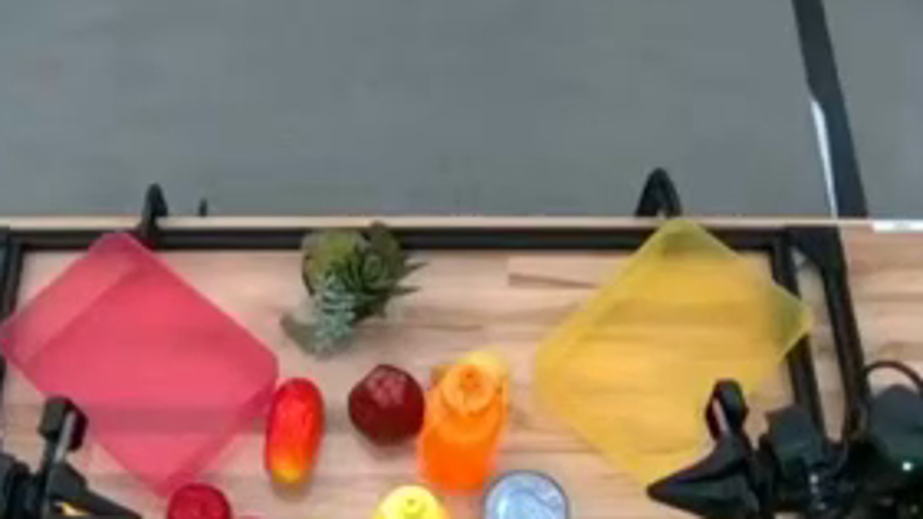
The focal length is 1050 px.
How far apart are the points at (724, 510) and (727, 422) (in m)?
0.08
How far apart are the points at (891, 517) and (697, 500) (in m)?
0.18
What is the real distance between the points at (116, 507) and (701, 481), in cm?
48.3
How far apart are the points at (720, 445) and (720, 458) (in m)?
0.01
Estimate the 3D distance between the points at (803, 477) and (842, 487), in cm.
7.6
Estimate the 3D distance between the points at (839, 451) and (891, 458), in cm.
6.3
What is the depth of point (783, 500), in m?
0.85
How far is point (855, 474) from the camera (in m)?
0.85
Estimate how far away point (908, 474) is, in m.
0.81
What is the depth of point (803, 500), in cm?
85.3
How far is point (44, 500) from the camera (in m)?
0.86
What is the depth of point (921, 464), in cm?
79.2
